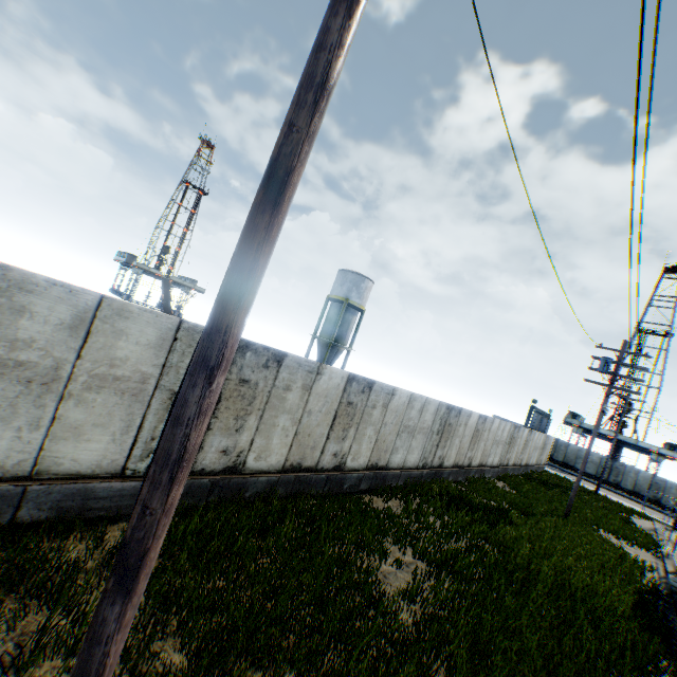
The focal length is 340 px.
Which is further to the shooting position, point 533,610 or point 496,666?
point 533,610

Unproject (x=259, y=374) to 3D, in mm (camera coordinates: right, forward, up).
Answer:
(-1737, 7461, -804)

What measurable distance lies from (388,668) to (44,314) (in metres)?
6.87

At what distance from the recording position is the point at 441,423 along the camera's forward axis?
47.8ft

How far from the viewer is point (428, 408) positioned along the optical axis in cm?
1344

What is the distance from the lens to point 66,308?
16.0 feet

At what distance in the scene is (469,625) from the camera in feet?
20.6

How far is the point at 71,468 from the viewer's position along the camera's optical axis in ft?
17.6

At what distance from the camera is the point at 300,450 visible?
890cm

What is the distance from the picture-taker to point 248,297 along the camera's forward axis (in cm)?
197

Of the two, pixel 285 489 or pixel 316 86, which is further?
pixel 285 489

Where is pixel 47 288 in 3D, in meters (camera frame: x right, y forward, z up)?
(-4.03, 4.68, 0.69)

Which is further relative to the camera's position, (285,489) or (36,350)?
(285,489)

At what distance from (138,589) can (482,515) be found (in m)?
14.1

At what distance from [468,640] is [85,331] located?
26.9ft

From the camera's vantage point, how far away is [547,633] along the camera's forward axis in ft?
23.1

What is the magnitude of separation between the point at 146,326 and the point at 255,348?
2169 millimetres

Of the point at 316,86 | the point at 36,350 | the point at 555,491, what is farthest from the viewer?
the point at 555,491

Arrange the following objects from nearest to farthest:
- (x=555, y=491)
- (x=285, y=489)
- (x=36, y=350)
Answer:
1. (x=36, y=350)
2. (x=285, y=489)
3. (x=555, y=491)

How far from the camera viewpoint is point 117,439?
5.74m

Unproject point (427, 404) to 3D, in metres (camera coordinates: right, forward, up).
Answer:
(3.51, 13.30, -2.60)

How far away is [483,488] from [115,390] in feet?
57.6

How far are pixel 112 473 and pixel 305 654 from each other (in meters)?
4.12
